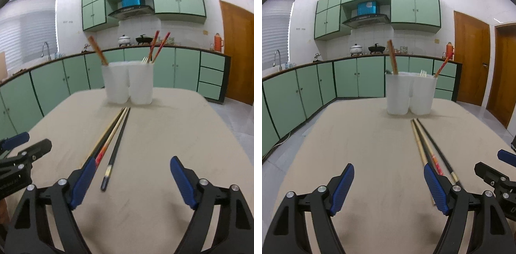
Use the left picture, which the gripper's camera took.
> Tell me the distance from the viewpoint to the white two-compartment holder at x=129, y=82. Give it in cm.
32.2 cm.
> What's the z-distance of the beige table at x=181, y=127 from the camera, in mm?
238 mm.
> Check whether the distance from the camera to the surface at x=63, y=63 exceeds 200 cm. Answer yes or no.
No.
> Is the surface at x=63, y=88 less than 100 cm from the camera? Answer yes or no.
No.
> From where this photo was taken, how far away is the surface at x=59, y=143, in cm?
22.9 cm.
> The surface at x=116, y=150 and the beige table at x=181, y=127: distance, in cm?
14.5 cm.
